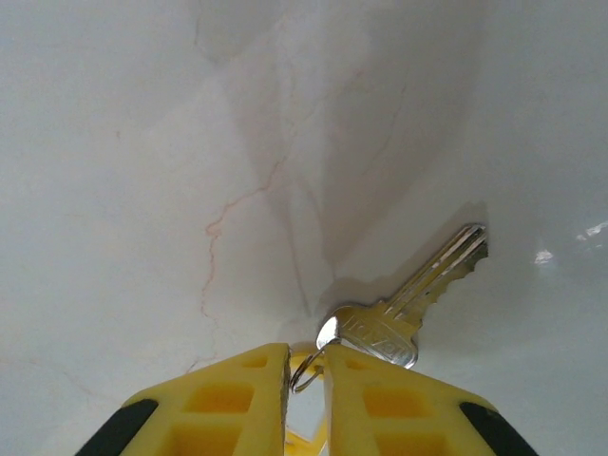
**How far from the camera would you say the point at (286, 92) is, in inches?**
It's 3.1 inches away.

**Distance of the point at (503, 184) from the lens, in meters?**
Roughly 0.073 meters.

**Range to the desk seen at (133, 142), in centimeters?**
9.5 centimeters, roughly.

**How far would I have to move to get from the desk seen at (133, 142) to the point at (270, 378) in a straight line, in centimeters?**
Somewhere around 6.7 centimeters.

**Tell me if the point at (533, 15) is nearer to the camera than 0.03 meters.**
no

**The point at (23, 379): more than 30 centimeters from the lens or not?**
no

